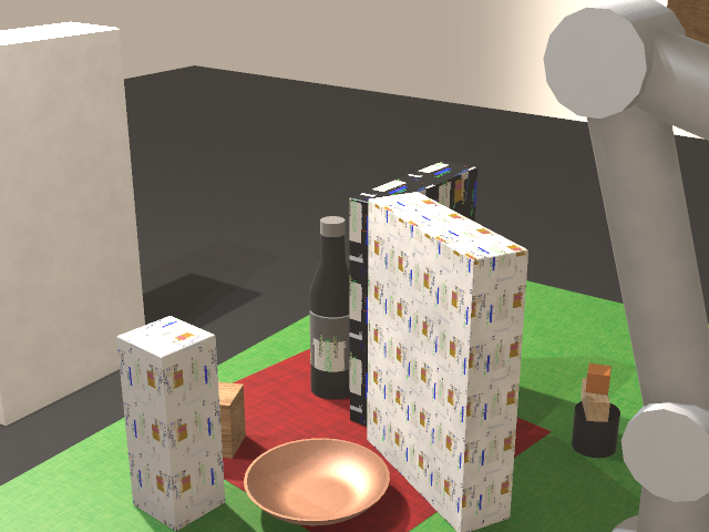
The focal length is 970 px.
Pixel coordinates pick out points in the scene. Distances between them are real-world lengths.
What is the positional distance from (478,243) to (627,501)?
34.7 cm

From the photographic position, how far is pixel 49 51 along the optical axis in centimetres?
228.7

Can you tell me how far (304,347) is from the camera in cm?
137.3

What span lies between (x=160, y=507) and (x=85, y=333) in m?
1.654

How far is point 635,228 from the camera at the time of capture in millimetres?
789

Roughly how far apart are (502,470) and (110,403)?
5.720ft

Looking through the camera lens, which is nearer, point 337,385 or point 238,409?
point 238,409

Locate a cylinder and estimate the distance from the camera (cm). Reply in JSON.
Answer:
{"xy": [595, 433], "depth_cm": 109.2}

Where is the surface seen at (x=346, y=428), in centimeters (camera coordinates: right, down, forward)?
(-1.0, 19.6, 116.6)

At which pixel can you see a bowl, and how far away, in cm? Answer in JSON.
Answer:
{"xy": [317, 481], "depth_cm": 105.6}

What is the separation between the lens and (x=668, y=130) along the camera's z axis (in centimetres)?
77.9

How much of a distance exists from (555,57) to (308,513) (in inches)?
20.71

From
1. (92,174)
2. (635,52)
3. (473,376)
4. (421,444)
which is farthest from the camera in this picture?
(92,174)

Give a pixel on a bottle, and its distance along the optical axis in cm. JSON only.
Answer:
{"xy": [330, 315], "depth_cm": 118.9}

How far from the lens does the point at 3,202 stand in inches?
89.50

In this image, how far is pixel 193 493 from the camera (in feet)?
3.244

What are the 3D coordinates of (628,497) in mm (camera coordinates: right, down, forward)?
(296, 250, 1031)

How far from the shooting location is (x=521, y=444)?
3.703 feet

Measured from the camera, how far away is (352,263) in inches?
43.49

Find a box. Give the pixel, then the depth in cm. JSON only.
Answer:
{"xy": [172, 420], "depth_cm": 94.2}
